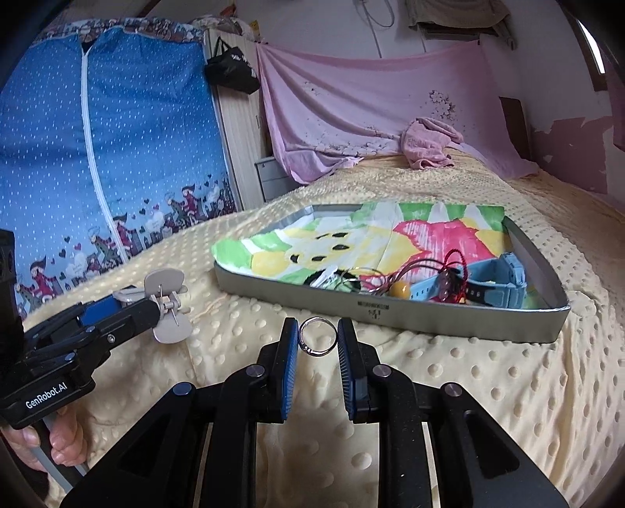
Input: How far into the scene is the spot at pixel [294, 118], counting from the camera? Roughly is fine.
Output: approx. 1369 millimetres
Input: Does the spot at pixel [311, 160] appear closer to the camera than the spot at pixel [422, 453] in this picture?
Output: nope
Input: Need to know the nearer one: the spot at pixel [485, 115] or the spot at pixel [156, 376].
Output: the spot at pixel [156, 376]
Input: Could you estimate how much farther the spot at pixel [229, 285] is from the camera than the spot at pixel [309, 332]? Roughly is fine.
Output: approx. 63 millimetres
